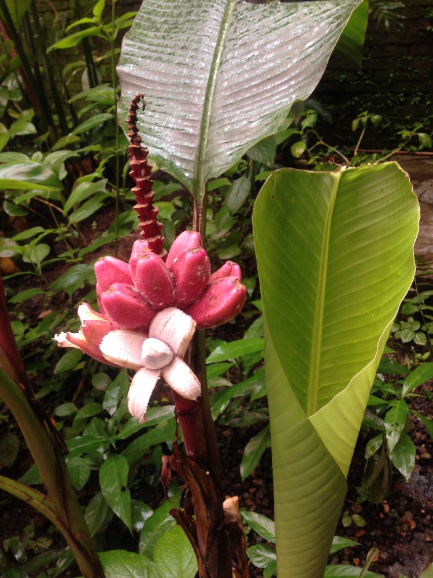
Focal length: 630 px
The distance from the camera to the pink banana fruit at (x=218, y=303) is 67 cm.
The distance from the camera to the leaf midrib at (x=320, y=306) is 81 cm.
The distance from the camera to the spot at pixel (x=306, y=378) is 86 cm.
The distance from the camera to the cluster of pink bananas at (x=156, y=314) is 67 cm.
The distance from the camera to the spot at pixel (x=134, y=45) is 99 cm.
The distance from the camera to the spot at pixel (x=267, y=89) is 89 cm.
